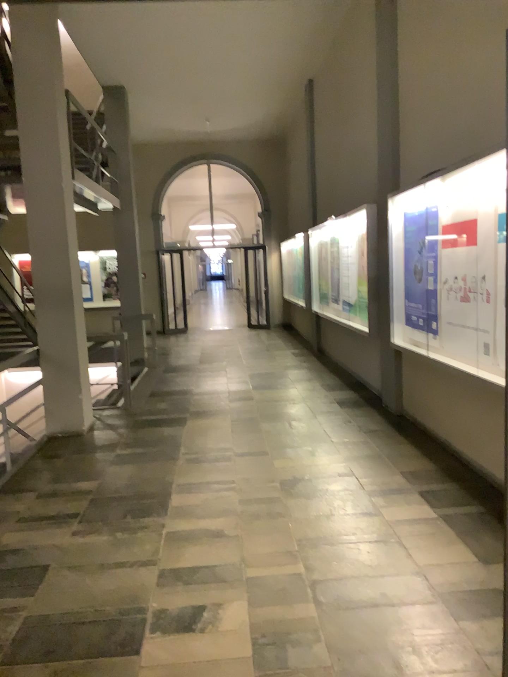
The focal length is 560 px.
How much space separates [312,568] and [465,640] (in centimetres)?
83

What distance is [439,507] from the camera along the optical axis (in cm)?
356

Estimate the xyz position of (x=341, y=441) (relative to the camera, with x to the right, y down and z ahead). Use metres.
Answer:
(0.77, 0.96, 4.88)

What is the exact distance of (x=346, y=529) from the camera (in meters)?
3.32

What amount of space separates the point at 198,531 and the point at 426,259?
2.93m

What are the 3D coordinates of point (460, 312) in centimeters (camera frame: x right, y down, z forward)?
(153, -14, 413)

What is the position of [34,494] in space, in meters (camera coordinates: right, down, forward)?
(-1.60, 1.20, 4.12)

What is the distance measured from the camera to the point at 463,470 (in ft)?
13.6

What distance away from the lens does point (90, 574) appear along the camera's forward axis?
2.95m

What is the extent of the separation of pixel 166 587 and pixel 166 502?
3.41 feet

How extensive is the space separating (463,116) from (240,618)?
359cm

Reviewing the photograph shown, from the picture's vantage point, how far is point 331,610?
2.54 metres

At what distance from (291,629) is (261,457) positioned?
2.21 metres

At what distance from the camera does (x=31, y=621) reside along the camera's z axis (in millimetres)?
2539

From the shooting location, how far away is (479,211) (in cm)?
383

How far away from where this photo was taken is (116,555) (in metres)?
3.13

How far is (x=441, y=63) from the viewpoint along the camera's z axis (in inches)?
173

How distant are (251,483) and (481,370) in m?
1.78
